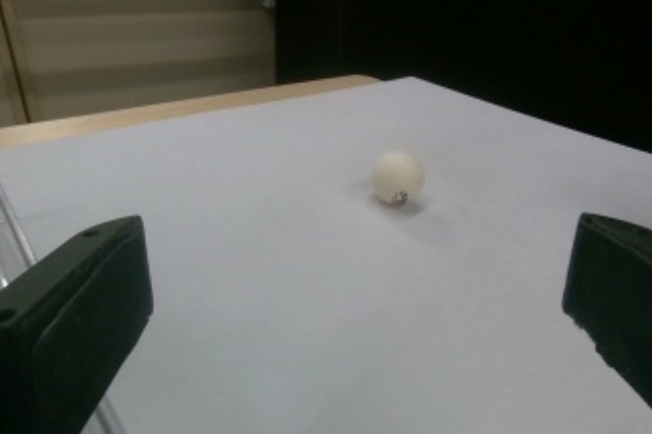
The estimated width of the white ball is 3.6 centimeters.
